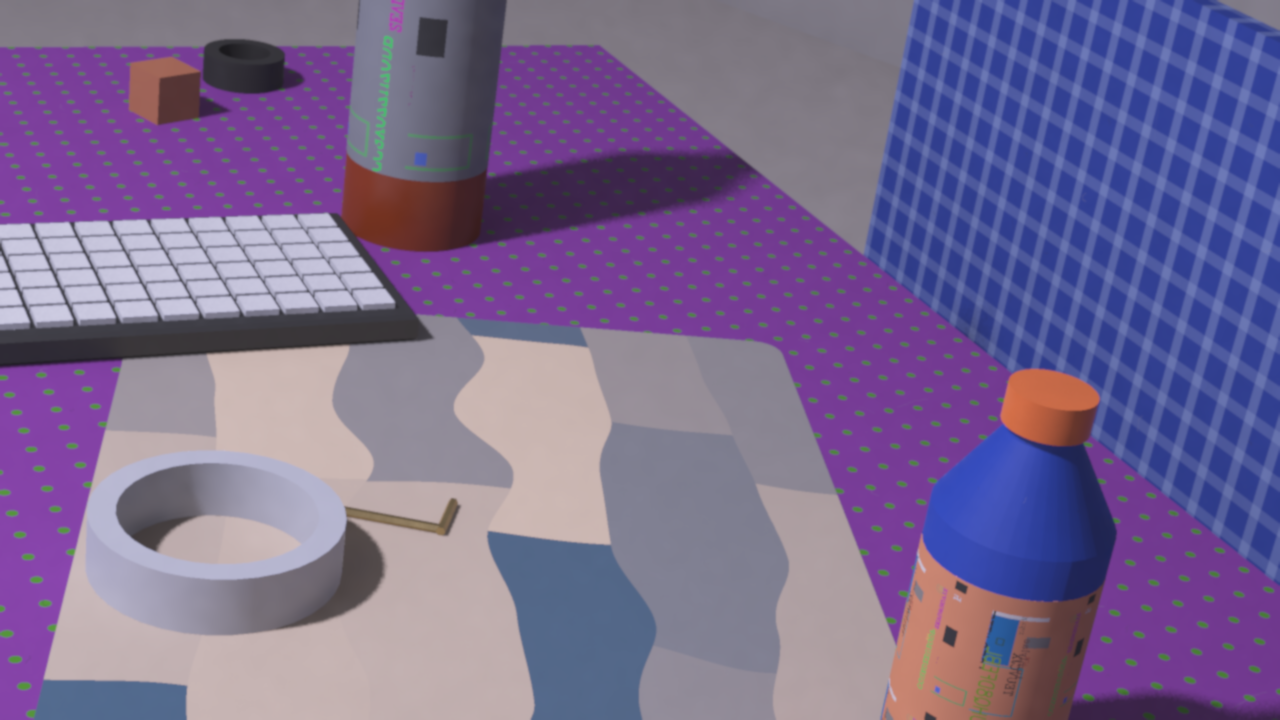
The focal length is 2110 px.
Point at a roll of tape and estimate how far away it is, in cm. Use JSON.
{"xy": [205, 586], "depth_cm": 76.1}
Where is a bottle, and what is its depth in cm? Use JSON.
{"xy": [1008, 567], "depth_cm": 68.8}
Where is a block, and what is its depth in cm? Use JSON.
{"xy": [164, 90], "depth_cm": 122.7}
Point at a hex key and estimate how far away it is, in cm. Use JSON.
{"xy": [405, 521], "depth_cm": 85.7}
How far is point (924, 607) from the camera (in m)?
0.715
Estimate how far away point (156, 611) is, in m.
0.768
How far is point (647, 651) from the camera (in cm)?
80.1
